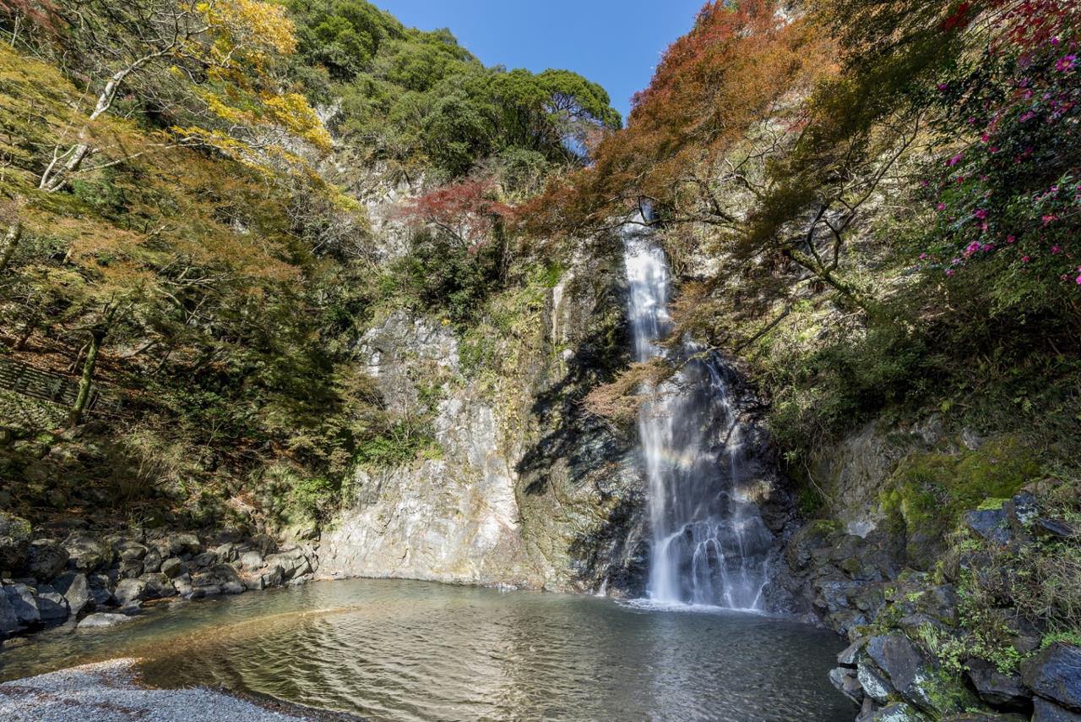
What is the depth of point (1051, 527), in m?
3.531
